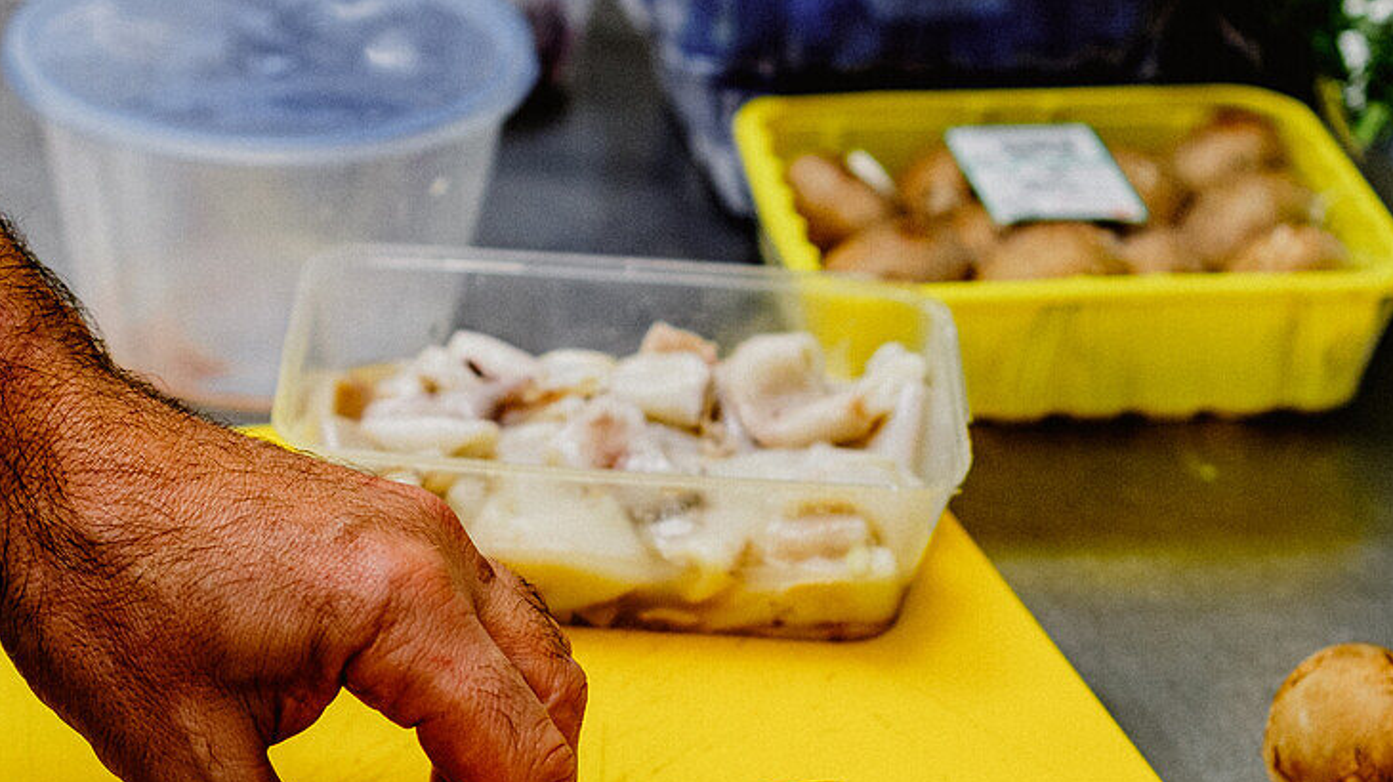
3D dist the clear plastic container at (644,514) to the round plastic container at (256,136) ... 19.9cm
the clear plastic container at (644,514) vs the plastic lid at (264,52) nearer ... The clear plastic container
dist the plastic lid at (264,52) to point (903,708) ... 33.2cm
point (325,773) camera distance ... 72.0cm
